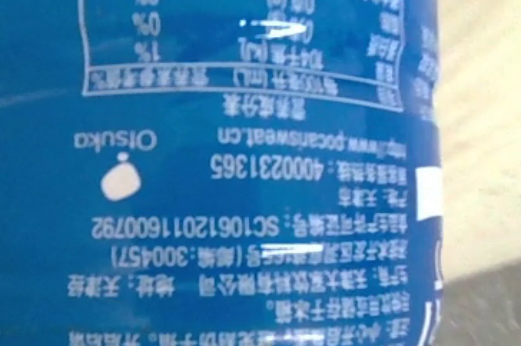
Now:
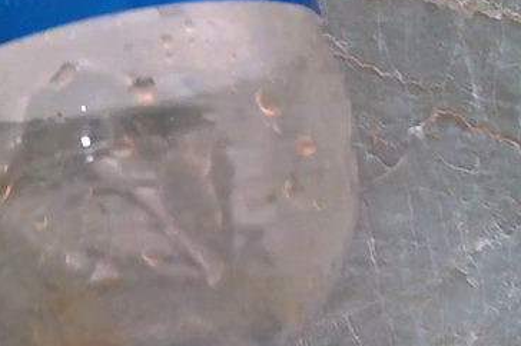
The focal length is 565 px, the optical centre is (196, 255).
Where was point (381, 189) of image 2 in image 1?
hidden
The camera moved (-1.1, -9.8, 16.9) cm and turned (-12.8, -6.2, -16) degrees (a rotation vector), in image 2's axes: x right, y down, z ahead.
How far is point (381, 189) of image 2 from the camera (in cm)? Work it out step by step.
Same point in image 1: hidden, so can't triangulate
Depth ≈ 14.4 cm
